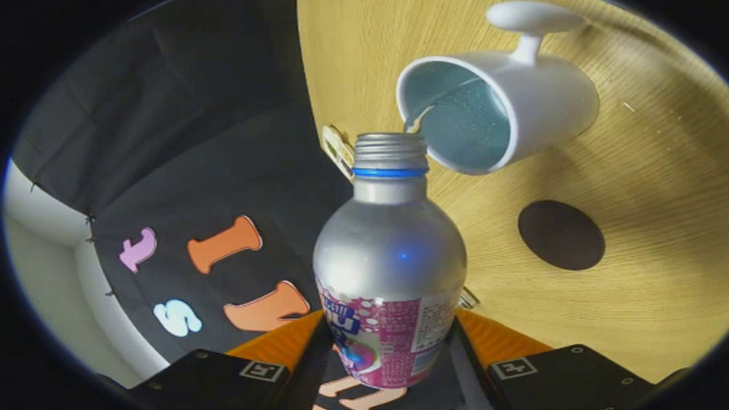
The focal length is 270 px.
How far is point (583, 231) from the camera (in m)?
0.15
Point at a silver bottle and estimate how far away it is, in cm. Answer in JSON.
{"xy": [390, 259], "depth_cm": 8.9}
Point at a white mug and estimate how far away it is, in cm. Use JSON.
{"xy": [513, 100], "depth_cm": 6.3}
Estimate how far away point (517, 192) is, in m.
0.20
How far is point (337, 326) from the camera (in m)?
0.11
